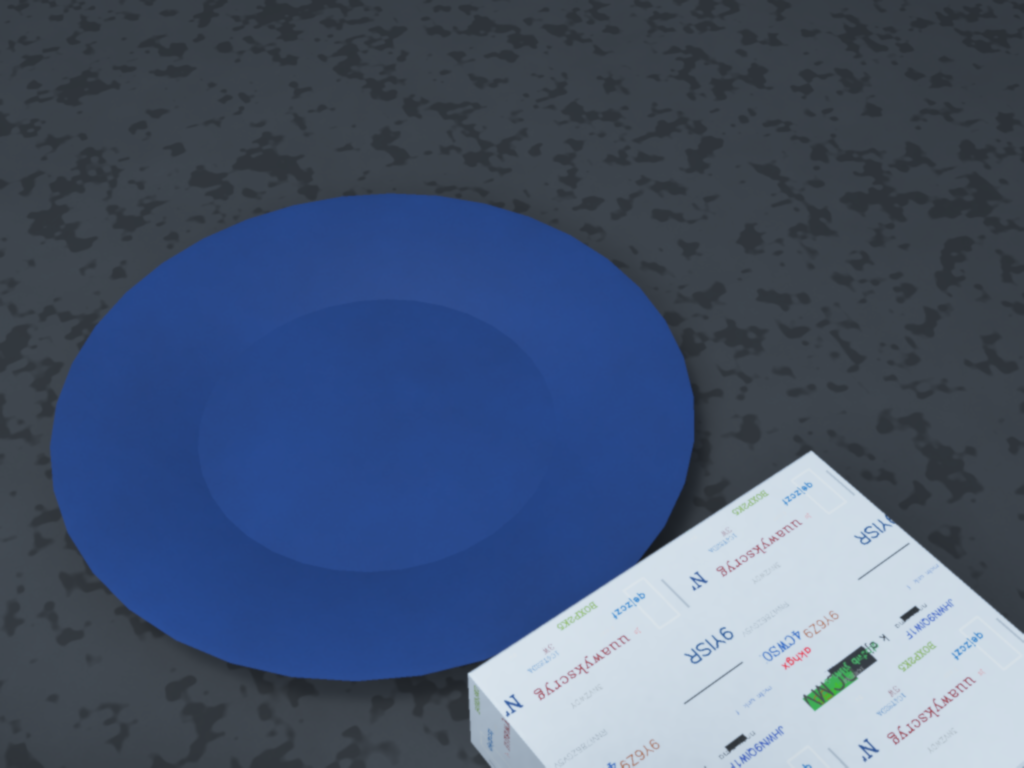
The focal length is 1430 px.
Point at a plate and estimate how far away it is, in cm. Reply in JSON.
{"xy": [371, 436], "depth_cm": 46.3}
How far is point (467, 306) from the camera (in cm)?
50.2
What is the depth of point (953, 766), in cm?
34.8
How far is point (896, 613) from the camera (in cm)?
37.8
